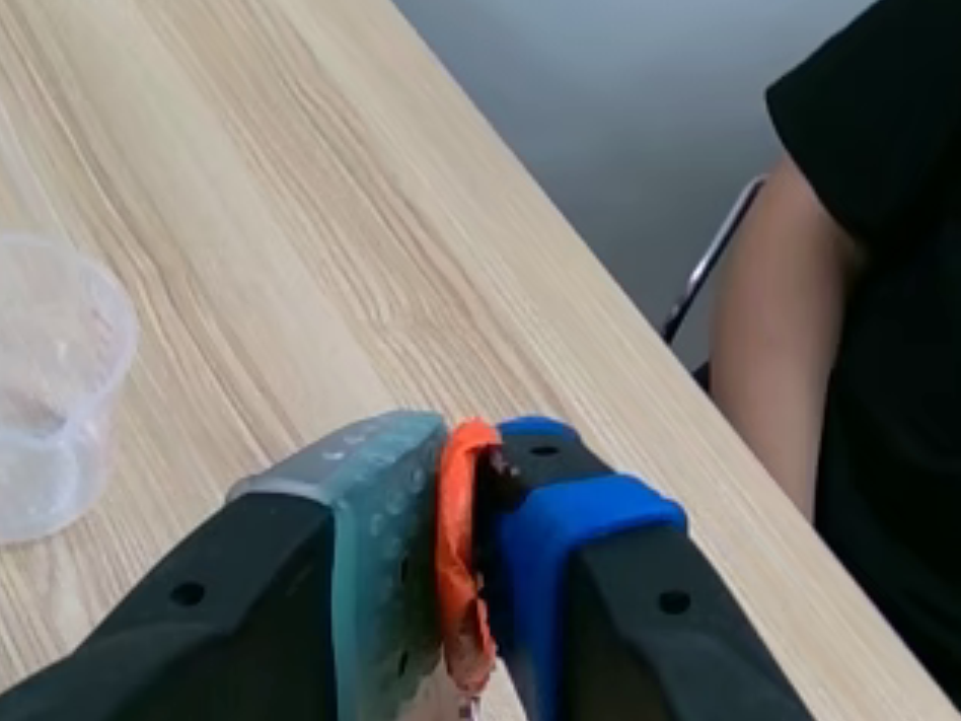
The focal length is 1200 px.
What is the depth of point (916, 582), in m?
0.715
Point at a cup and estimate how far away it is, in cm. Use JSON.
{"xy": [25, 320], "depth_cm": 45.5}
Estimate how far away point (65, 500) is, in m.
0.441
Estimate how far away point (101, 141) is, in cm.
59.0
